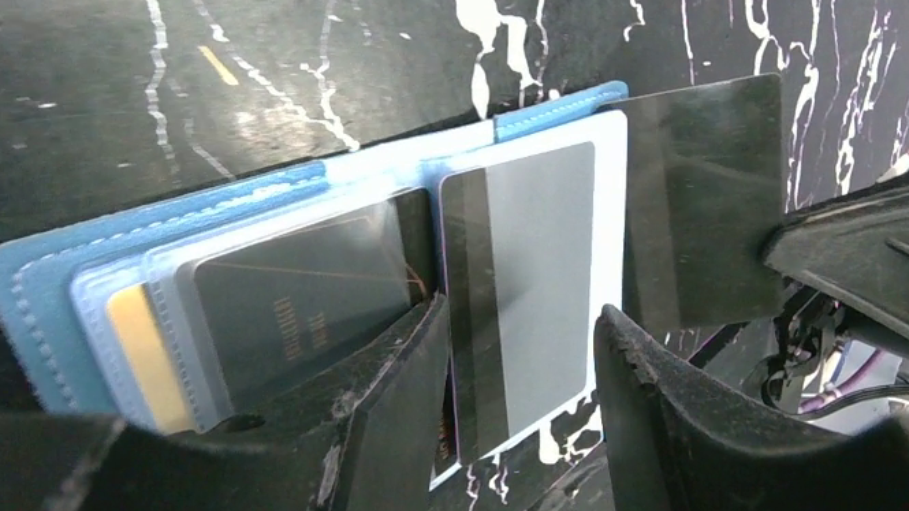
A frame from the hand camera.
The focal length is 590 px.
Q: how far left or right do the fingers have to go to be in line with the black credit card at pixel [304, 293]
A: left by 4.4 cm
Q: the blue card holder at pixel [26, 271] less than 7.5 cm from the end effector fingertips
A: no
